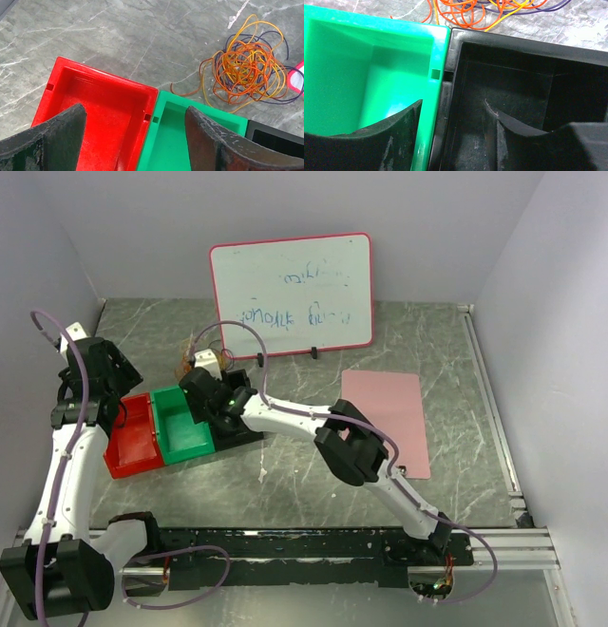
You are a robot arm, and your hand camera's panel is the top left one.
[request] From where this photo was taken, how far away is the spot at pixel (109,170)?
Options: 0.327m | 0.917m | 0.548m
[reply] 0.327m
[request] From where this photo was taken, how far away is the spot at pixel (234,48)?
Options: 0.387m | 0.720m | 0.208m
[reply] 0.387m
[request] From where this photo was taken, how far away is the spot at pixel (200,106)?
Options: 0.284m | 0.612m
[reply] 0.284m
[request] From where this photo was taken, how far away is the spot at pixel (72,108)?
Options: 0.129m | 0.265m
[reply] 0.129m
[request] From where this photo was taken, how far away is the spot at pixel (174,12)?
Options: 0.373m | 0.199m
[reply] 0.373m
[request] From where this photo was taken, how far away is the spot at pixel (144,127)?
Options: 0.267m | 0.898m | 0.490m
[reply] 0.267m
